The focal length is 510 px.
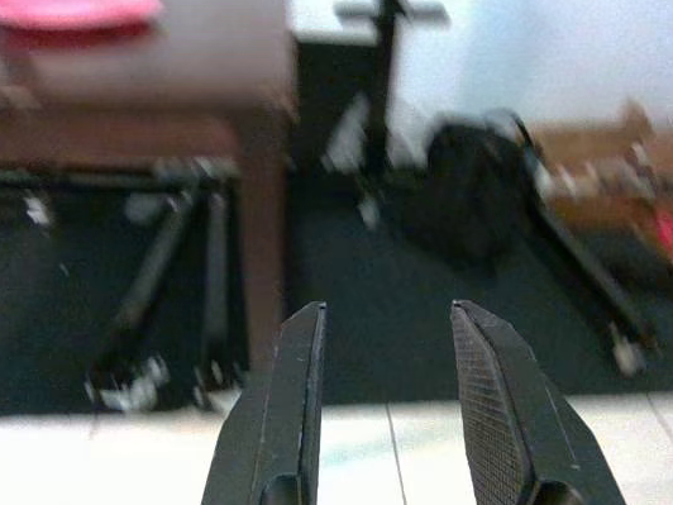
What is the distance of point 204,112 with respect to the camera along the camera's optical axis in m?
0.451

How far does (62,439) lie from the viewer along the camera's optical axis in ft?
2.997

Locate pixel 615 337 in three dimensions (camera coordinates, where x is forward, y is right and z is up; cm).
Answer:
(100.8, 55.5, -16.9)

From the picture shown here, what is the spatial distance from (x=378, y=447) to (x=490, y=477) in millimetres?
881

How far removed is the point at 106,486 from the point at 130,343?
25.0 centimetres

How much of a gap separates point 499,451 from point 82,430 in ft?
3.359

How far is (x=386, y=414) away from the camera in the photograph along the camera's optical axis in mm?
956

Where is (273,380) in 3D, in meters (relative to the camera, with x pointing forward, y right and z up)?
(0.080, -0.010, -0.020)

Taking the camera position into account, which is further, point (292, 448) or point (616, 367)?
point (616, 367)

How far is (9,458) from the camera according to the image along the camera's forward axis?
34.77 inches

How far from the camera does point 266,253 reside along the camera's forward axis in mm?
565

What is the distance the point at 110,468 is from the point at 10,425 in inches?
8.74

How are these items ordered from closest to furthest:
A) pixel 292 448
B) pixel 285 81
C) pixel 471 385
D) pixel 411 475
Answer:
pixel 292 448, pixel 471 385, pixel 285 81, pixel 411 475

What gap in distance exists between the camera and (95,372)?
0.891m

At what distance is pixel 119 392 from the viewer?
2.943 feet

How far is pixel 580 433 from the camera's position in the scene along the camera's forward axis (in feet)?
0.239

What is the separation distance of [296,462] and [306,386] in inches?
0.53

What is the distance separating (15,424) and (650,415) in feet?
3.893

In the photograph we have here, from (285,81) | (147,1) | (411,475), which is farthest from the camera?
(411,475)

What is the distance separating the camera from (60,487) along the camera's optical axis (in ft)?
2.779

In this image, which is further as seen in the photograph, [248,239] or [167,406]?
[167,406]

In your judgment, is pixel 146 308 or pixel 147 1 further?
pixel 146 308

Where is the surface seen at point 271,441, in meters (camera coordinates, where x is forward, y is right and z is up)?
(0.070, -0.009, -0.026)
